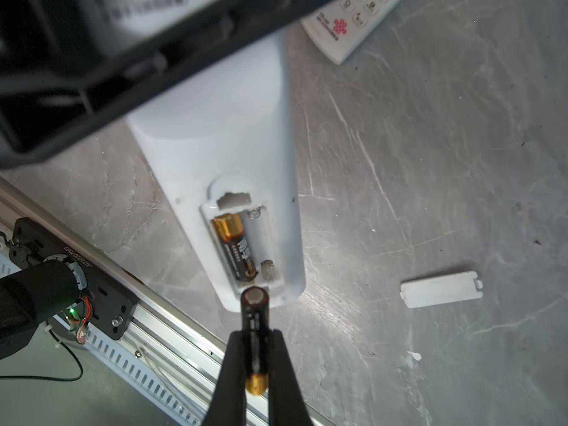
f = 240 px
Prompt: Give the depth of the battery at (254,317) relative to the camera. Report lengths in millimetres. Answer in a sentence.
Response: Seen from the camera, the battery at (254,317) lies at a depth of 86 millimetres.

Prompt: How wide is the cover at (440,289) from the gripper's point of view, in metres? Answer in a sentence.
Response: The width of the cover at (440,289) is 0.024 metres.

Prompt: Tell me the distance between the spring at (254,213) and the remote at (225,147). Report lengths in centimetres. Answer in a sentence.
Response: The direct distance between the spring at (254,213) and the remote at (225,147) works out to 2.7 centimetres.

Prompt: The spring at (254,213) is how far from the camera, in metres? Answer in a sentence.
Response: The z-distance from the camera to the spring at (254,213) is 0.090 metres.

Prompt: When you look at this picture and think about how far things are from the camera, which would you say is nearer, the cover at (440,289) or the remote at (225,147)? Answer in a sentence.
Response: In this photo, of the cover at (440,289) and the remote at (225,147), the one closer to the camera is the remote.

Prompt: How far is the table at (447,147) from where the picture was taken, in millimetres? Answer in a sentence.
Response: The depth of the table at (447,147) is 202 millimetres.

